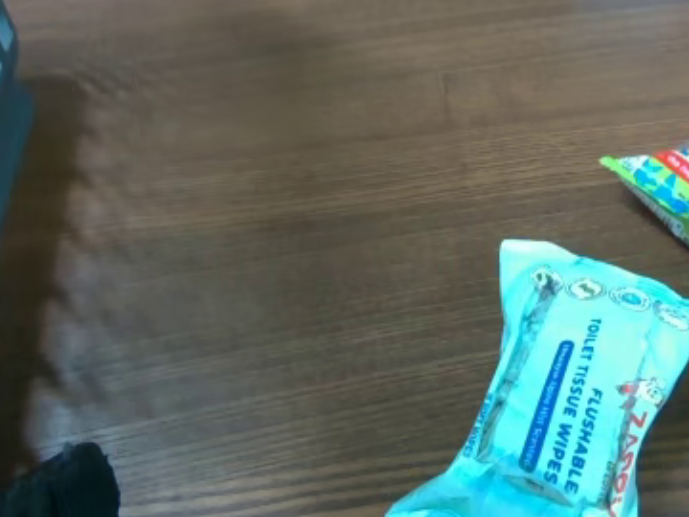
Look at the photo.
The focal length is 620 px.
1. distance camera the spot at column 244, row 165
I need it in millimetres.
The camera sees the spot at column 244, row 165 at a depth of 327 millimetres.
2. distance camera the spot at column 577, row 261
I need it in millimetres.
The camera sees the spot at column 577, row 261 at a depth of 221 millimetres.
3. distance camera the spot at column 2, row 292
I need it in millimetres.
The camera sees the spot at column 2, row 292 at a depth of 294 millimetres.
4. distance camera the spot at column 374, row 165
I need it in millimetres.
The camera sees the spot at column 374, row 165 at a depth of 315 millimetres.
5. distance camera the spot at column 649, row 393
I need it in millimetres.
The camera sees the spot at column 649, row 393 at a depth of 175 millimetres.
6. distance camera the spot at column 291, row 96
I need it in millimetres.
The camera sees the spot at column 291, row 96 at a depth of 360 millimetres.
